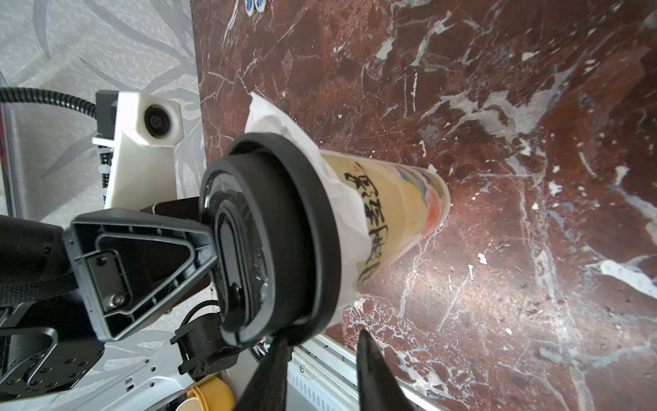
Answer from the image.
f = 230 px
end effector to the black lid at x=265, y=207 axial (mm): 6
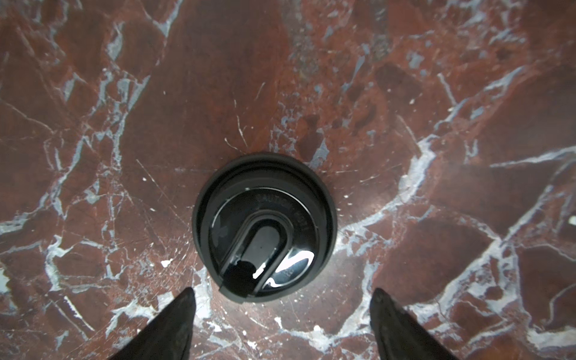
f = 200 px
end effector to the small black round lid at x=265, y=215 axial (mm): 28
